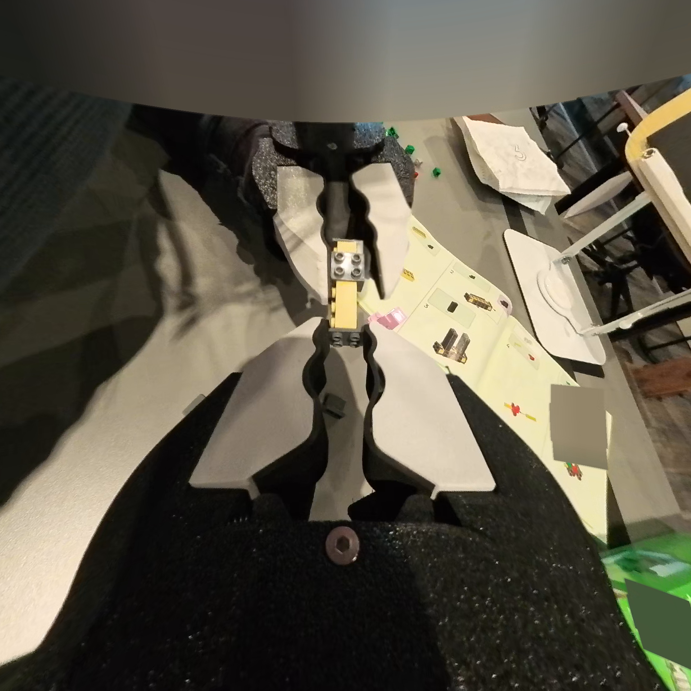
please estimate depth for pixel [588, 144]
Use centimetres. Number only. 380.4
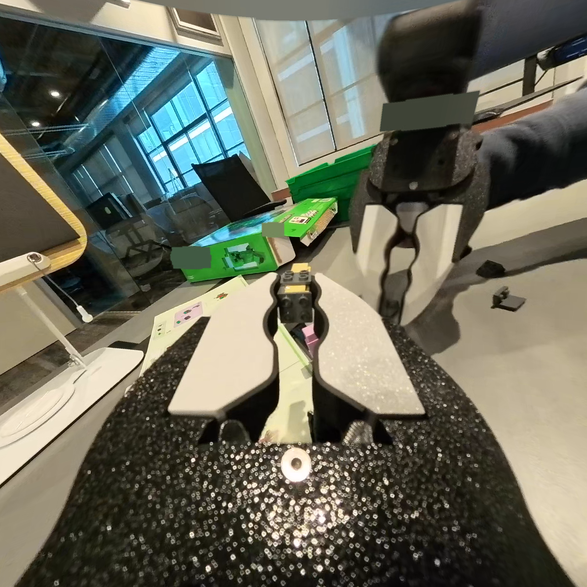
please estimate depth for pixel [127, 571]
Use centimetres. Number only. 3.8
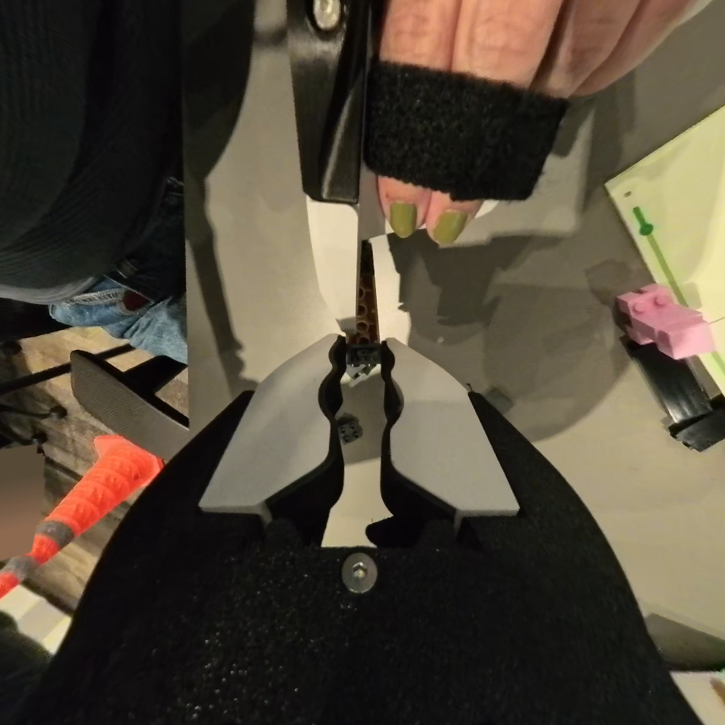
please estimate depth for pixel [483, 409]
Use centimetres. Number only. 8.8
